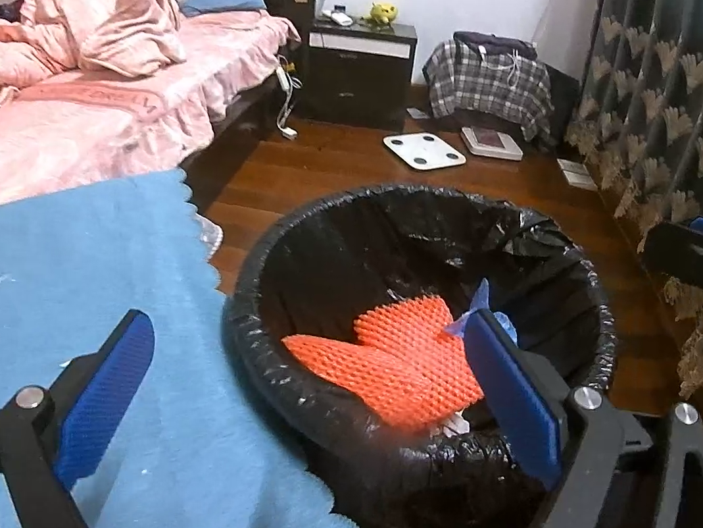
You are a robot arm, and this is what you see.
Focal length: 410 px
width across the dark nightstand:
0.50 m
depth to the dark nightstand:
1.75 m
